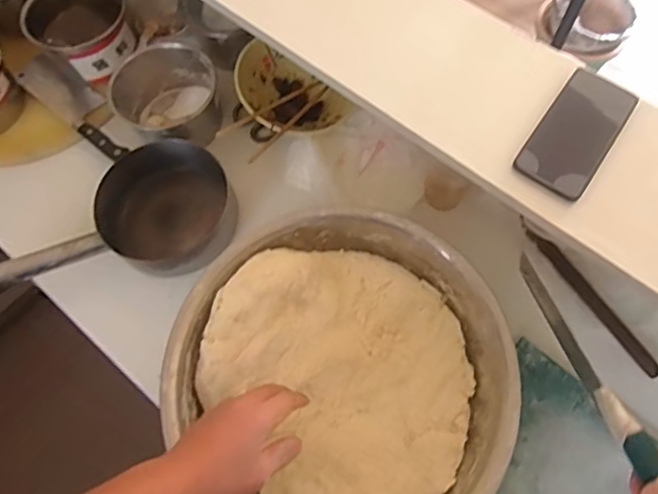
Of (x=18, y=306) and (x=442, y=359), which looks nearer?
(x=442, y=359)

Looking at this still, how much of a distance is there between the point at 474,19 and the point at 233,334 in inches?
18.92

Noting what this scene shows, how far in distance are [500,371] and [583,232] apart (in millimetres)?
188

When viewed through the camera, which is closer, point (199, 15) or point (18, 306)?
point (199, 15)

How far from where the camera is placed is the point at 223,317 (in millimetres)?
678

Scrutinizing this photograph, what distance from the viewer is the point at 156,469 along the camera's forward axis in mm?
488

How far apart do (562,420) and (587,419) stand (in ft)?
0.101

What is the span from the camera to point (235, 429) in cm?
51.4

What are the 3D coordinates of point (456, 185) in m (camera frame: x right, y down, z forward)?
(0.175, -0.085, 0.754)

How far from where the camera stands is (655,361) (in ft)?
2.356

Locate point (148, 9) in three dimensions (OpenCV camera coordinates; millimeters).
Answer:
(-307, -407, 932)

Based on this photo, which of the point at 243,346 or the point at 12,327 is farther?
the point at 12,327

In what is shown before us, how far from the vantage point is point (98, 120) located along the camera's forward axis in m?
0.884

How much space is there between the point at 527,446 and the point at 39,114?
0.860 m

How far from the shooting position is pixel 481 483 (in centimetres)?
61.1

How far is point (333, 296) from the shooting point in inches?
28.03

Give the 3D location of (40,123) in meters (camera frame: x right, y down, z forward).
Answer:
(-0.461, -0.203, 0.915)

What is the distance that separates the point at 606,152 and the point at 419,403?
355 mm

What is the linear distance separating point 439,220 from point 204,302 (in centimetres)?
34.2

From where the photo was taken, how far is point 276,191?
0.859 meters

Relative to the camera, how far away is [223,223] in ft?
2.511

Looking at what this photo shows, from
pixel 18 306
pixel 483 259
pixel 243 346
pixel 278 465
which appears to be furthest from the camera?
pixel 18 306

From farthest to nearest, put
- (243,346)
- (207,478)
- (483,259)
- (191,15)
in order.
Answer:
(191,15)
(483,259)
(243,346)
(207,478)
